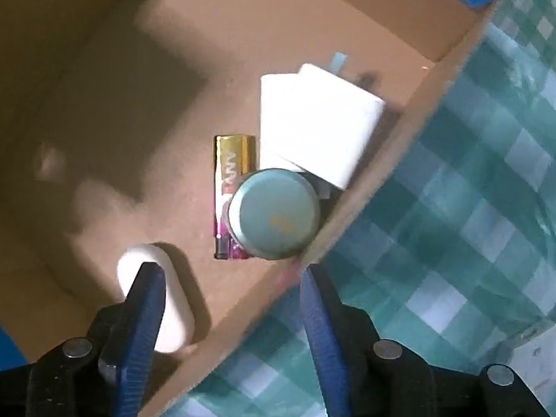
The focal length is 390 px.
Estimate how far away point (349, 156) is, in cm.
18.8
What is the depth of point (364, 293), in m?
0.238
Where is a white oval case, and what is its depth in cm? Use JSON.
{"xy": [175, 316], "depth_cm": 23.8}
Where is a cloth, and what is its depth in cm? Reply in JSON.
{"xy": [504, 172], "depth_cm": 22.0}
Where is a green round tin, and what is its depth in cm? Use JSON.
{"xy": [273, 214], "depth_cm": 18.4}
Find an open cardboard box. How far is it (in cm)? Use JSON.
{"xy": [97, 58], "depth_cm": 28.3}
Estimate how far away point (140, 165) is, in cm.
27.2
